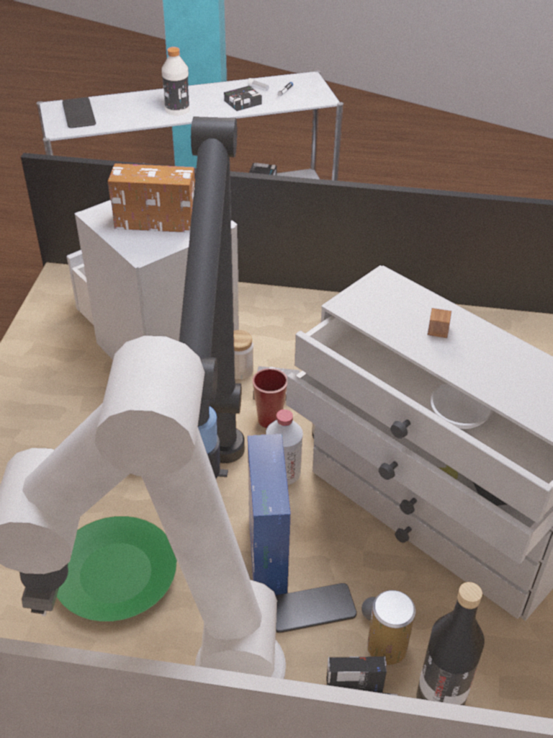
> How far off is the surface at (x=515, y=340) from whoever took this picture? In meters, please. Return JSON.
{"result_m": 1.41}
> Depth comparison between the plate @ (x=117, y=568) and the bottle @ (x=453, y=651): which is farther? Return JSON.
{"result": "plate"}
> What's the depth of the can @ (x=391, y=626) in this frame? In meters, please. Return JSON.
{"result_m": 1.36}
